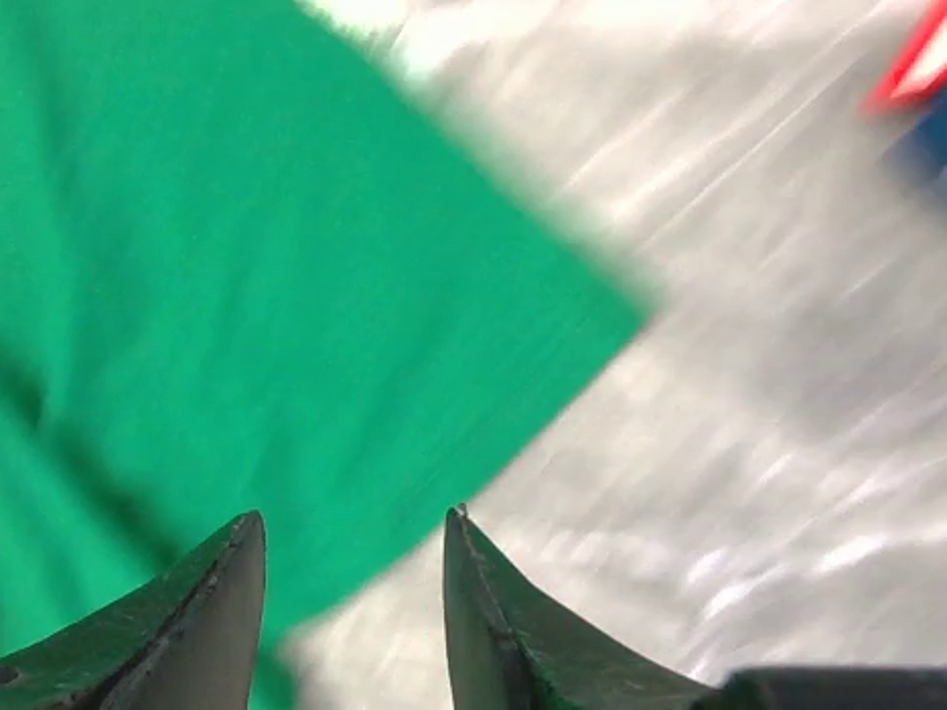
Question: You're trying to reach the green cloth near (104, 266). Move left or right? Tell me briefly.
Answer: To center on the green cloth near (104, 266), the arm must translate left.

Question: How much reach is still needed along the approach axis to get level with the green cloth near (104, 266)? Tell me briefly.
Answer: The approach depth from the fingertips to the green cloth near (104, 266) is about 0.149 m.

